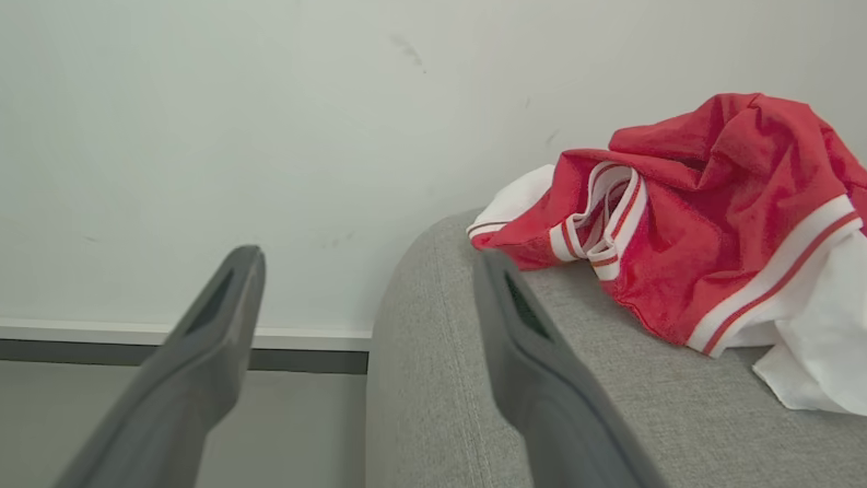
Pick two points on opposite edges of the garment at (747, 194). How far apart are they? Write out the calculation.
Physical size ≈ 13.5 cm
Edges: (672, 342), (794, 102)
Size in the image = sqrt((794 - 672)^2 + (342 - 102)^2) = 269 px
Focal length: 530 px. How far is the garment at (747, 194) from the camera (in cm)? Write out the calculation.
Depth = focal length * physical size / size in the image = 530 * 13.5 / 269 = 26.6 cm
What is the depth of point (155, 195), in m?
0.592
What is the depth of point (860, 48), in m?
0.520
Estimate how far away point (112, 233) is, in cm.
61.6
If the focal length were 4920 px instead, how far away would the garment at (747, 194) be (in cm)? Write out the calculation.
Depth = focal length * physical size / size in the image = 4920 * 13.5 / 269 = 246.9 cm
